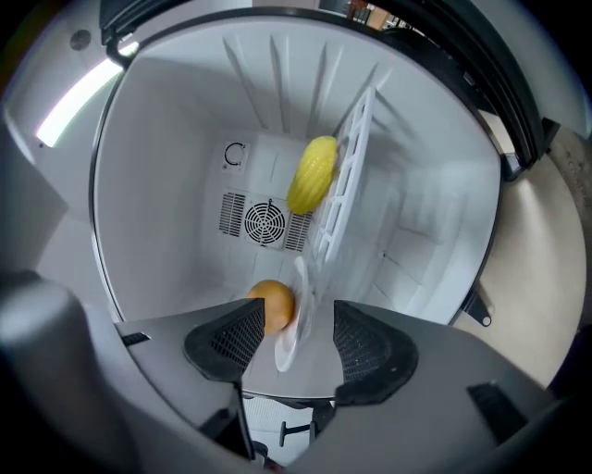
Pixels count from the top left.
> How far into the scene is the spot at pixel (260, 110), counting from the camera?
5.8 in, roughly.
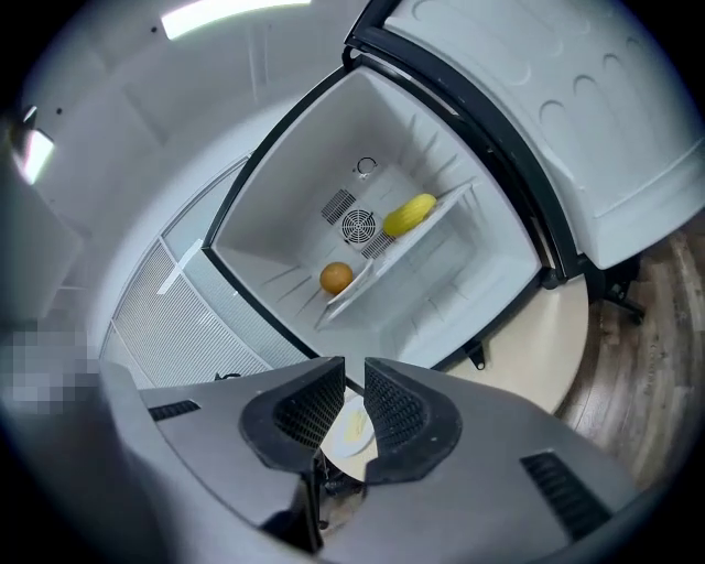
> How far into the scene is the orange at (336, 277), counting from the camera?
12.1 in, roughly.
